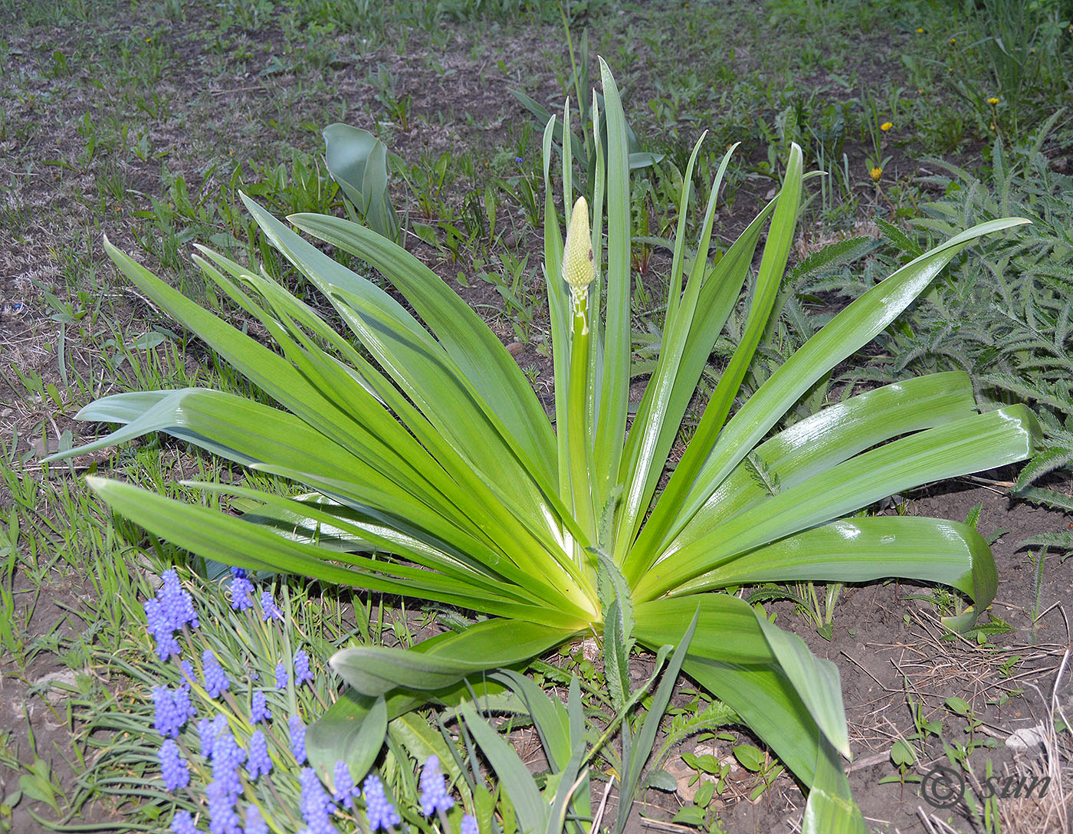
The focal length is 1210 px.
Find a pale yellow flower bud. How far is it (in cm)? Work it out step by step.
Pixel: (579, 260)
Edge pixels: (579, 198), (582, 332)
Size in the image = sqrt((582 - 579)^2 + (332 - 198)^2) = 134 px
Physical size ≈ 7.4 cm
Distance = focal length * physical size / size in the image = 1210 * 7.4 / 134 = 66.8 cm
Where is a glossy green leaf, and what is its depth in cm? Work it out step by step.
Pixel: (854, 490)
Edge pixels: (635, 589), (1035, 418)
Size in the image = sqrt((1035 - 635)^2 + (589 - 418)^2) = 435 px
Physical size ≈ 28.5 cm
Distance = focal length * physical size / size in the image = 1210 * 28.5 / 435 = 79.3 cm
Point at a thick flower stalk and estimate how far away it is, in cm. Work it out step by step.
Pixel: (579, 361)
Edge pixels: (579, 200), (579, 557)
Size in the image = 557 - 200 = 357 px
Physical size ≈ 21.6 cm
Distance = focal length * physical size / size in the image = 1210 * 21.6 / 357 = 73.2 cm
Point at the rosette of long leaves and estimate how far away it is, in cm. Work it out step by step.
Pixel: (584, 477)
Edge pixels: (96, 402), (982, 538)
Size in the image = sqrt((982 - 96)^2 + (538 - 402)^2) = 896 px
Physical size ≈ 59.2 cm
Distance = focal length * physical size / size in the image = 1210 * 59.2 / 896 = 79.9 cm
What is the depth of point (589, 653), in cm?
85.5
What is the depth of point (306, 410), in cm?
78.9
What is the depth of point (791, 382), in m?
0.839
